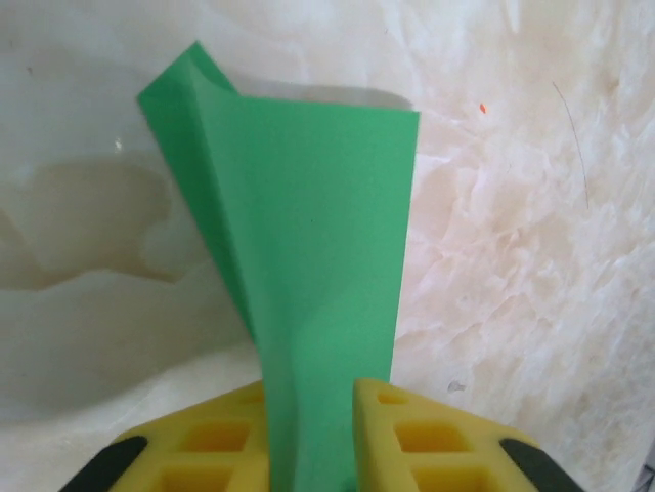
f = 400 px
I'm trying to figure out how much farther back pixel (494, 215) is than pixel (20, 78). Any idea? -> 89 mm
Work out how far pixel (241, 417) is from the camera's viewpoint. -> 72 mm
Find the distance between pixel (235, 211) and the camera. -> 95 mm
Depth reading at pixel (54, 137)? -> 74 mm
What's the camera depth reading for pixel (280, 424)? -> 71 mm
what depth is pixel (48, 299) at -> 81 mm
